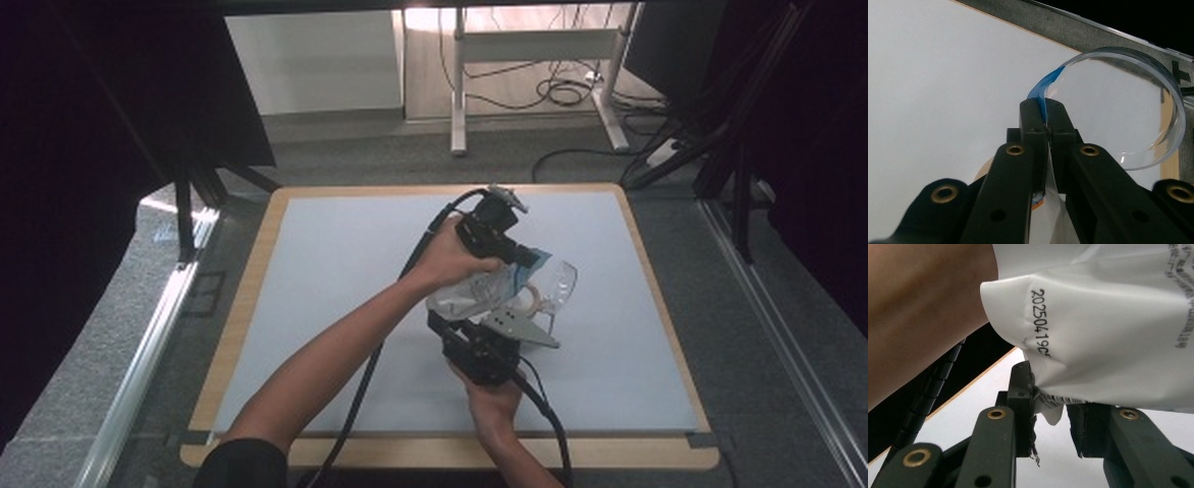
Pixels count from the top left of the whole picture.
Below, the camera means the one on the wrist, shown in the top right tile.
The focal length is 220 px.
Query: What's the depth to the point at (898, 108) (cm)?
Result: 25.3 centimetres
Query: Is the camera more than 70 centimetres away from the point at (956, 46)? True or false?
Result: False
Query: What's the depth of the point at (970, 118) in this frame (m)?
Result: 0.269 metres
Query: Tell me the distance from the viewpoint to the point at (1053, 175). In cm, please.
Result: 8.8 centimetres
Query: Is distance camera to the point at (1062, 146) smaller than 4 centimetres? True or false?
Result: False
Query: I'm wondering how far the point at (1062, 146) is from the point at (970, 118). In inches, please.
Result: 8.0 inches
